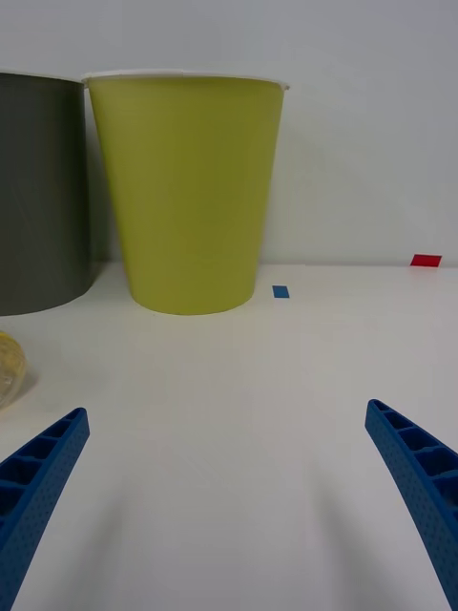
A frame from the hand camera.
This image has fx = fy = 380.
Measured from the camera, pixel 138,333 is 0.378 m away.
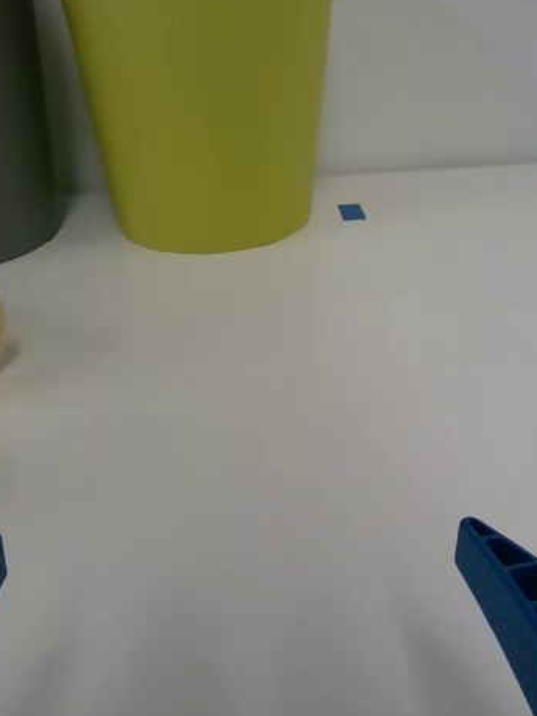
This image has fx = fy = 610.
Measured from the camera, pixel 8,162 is 0.420 m away.
